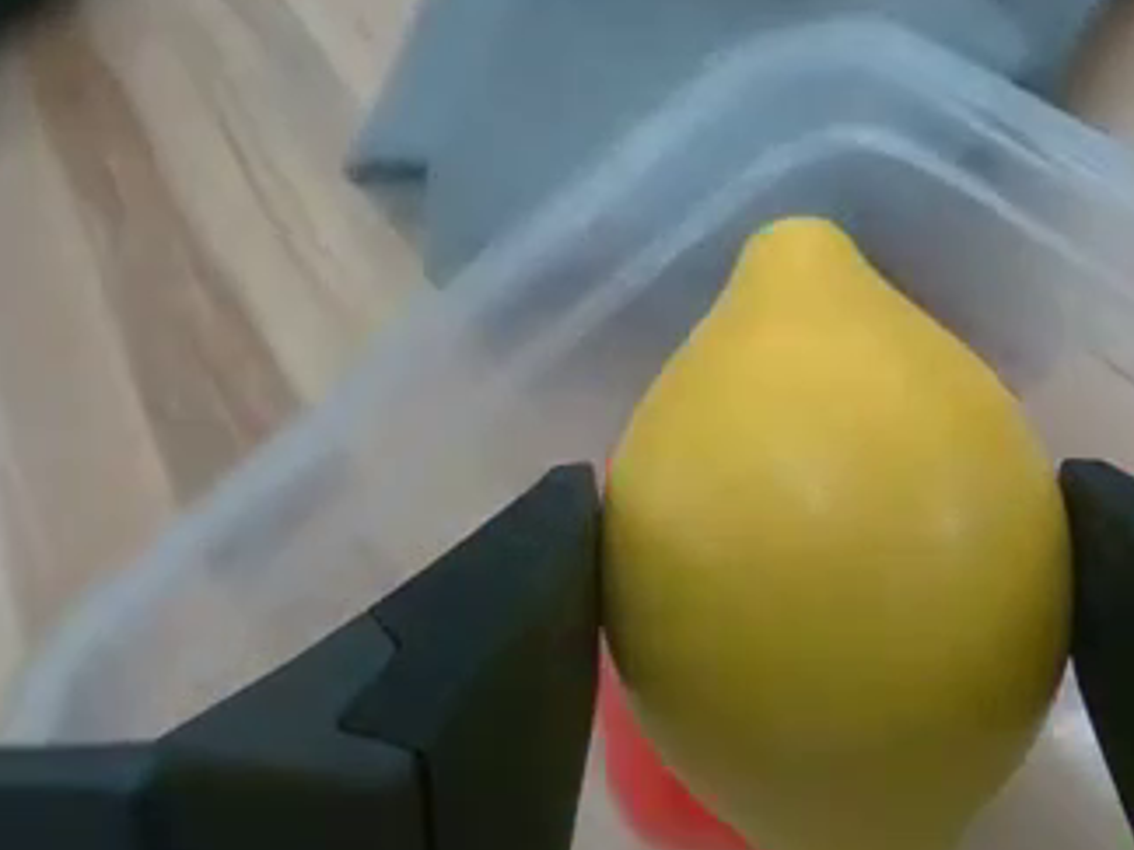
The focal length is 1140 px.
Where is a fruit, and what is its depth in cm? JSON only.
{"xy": [831, 526], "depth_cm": 8.9}
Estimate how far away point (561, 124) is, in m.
0.218
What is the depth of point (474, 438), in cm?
18.1
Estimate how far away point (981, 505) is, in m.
0.092
